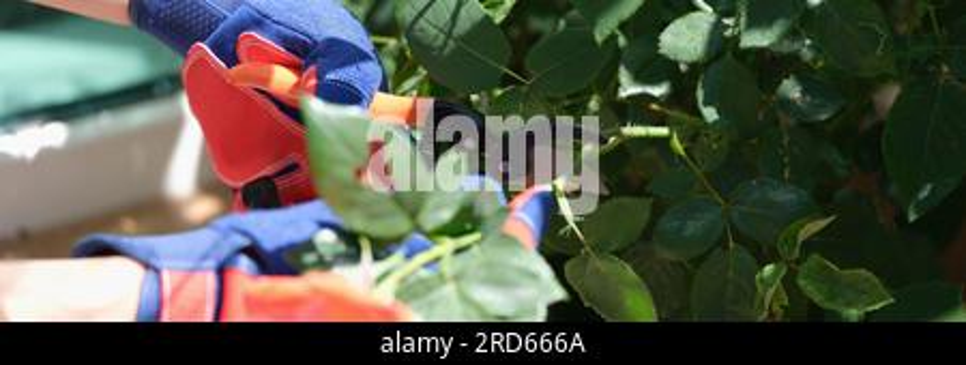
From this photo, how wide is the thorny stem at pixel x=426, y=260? 5 mm
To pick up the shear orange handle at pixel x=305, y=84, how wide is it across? 19 mm
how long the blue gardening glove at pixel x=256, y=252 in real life 213 mm
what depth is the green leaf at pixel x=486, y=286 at 1019 mm
